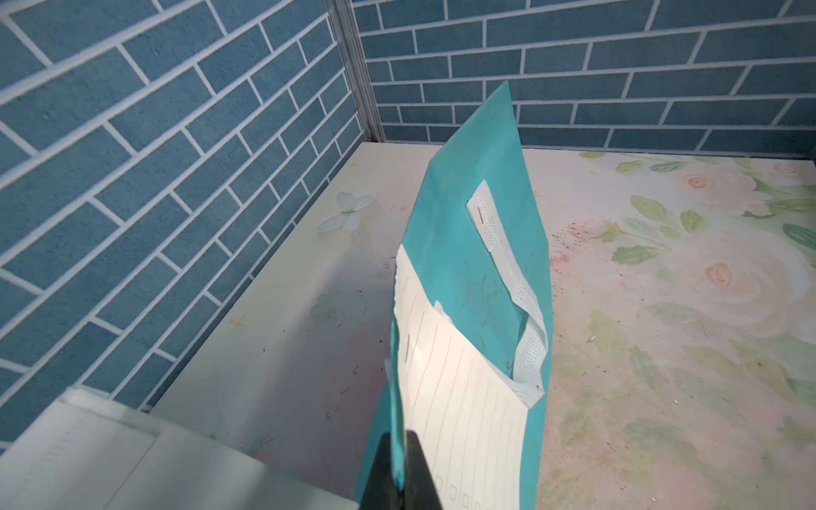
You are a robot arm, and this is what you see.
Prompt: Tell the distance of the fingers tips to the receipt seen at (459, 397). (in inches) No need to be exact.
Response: Looks like 2 in.

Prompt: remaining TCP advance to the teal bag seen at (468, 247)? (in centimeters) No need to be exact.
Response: Still 10 cm.

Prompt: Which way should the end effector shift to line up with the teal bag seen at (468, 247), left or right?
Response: Going by the photo, right.

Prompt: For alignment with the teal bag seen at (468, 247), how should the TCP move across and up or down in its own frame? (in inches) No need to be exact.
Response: The gripper should go 2 in right and 1 in up.

